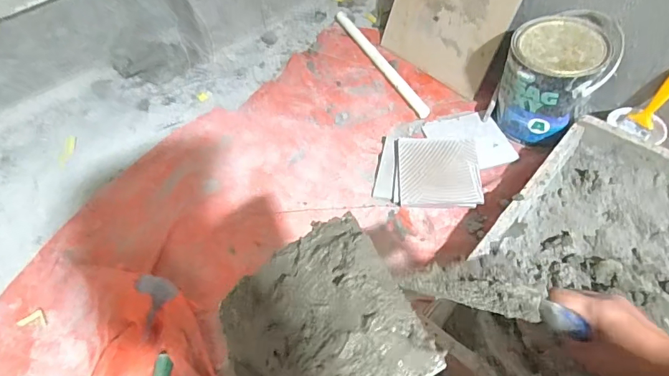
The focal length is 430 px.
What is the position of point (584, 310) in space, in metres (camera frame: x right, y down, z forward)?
(0.244, 0.120, 0.420)

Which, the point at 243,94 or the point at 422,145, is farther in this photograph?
the point at 243,94

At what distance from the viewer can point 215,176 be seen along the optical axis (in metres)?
0.885

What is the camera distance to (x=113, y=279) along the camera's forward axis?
0.669 metres

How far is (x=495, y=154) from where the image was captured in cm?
85.2

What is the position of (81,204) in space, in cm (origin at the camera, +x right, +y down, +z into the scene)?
(-53.0, 3.5, 90.2)

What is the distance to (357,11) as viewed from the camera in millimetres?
1198

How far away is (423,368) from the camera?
0.945ft

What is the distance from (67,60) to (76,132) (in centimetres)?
19.5

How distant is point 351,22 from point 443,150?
527 millimetres

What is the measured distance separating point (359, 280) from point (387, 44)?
0.889 m

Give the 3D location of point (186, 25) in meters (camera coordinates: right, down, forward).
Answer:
(-0.385, -0.422, 1.118)

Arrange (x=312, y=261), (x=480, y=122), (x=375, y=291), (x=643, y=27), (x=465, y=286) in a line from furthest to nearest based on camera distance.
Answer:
1. (x=480, y=122)
2. (x=643, y=27)
3. (x=465, y=286)
4. (x=312, y=261)
5. (x=375, y=291)

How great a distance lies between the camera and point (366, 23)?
115.7 centimetres

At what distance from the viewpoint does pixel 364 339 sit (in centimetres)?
30.0

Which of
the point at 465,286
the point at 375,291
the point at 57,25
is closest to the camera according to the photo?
the point at 375,291

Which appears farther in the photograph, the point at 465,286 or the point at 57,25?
the point at 57,25

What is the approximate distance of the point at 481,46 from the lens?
0.901 meters

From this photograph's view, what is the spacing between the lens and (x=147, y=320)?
25.23 inches

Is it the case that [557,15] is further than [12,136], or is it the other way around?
[12,136]

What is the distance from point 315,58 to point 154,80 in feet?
1.389

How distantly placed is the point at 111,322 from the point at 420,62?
0.831 meters

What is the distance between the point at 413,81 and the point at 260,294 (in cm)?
78.7
